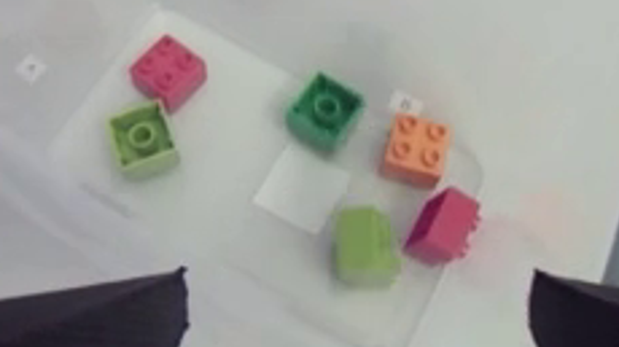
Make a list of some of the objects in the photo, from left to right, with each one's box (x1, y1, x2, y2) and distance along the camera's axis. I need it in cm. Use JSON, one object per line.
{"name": "light green toy block", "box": [108, 102, 180, 180], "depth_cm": 31.2}
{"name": "pink toy block", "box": [129, 35, 207, 113], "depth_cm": 32.6}
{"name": "light green toy block", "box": [334, 207, 401, 288], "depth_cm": 29.0}
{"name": "orange toy block", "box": [379, 113, 449, 188], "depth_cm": 32.3}
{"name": "pink toy block", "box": [404, 188, 479, 264], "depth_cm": 29.2}

